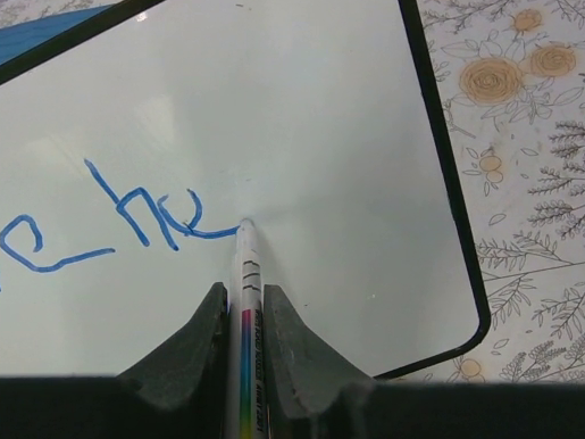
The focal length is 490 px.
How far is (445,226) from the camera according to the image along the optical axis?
0.695 feet

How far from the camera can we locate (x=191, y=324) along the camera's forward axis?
10.7cm

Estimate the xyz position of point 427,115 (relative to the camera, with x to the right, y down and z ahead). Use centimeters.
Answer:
(5.0, -3.9, 18.9)

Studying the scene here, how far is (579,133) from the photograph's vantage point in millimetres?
322

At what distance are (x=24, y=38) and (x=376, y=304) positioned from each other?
1.484 feet

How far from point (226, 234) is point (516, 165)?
0.209m

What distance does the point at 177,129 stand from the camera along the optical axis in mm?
182

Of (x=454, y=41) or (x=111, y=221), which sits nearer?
(x=111, y=221)

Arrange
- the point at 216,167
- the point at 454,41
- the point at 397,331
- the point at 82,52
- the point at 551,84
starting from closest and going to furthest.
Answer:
the point at 82,52 < the point at 216,167 < the point at 397,331 < the point at 551,84 < the point at 454,41

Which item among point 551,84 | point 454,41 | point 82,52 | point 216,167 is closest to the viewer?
point 82,52

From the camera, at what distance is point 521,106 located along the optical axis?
1.110 ft

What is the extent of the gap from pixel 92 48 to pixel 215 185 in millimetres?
66

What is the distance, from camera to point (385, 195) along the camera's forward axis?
0.201 metres

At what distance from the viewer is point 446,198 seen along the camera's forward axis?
0.676ft

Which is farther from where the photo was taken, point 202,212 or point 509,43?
point 509,43

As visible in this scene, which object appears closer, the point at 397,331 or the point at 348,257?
the point at 348,257

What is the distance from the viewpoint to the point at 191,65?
17.3 cm

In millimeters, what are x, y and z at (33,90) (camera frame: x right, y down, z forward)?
(-94, -47, 171)

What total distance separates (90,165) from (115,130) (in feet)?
0.059

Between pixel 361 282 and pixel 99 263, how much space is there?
0.376 ft

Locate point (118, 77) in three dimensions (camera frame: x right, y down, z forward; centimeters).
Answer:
(-6.2, -5.0, 17.2)

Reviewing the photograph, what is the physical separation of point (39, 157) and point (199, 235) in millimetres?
69

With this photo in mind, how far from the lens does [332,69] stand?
0.583 feet
